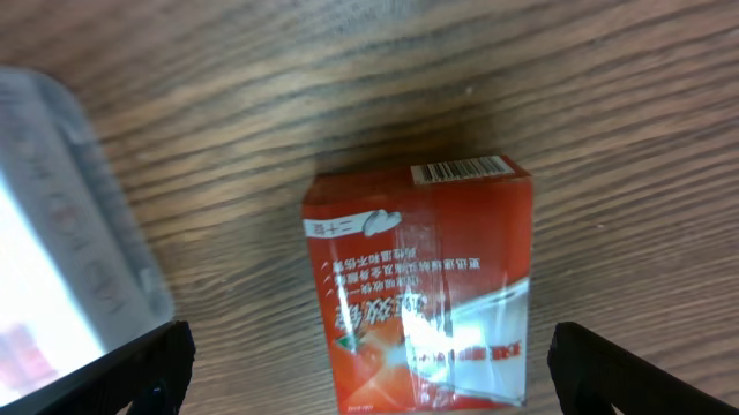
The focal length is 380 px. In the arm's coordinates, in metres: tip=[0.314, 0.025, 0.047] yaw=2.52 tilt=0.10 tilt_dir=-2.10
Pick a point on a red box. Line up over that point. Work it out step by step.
Red box: at (419, 228)
Where the gripper would land: (366, 287)
Offset right in the picture: about 0.015 m
Offset up in the picture: about 0.020 m
Picture right, in the arm's axes = (cos(yaw), sin(yaw)) = (cos(2.52), sin(2.52)) = (-0.813, 0.582)
Picture up, in the arm's axes = (-sin(yaw), cos(yaw)) = (-0.582, -0.813)
Move = offset right * picture right + offset up * picture up = 0.015 * (-0.813, 0.582) + 0.020 * (-0.582, -0.813) = (-0.024, -0.008) m
New position = tip + move = (0.314, 0.025) + (-0.024, -0.008) = (0.290, 0.017) m
Distance to move = sqrt((-0.024)^2 + (-0.008)^2) = 0.025 m
Already lined up (within 0.02 m)? 0.025 >= 0.02, so no
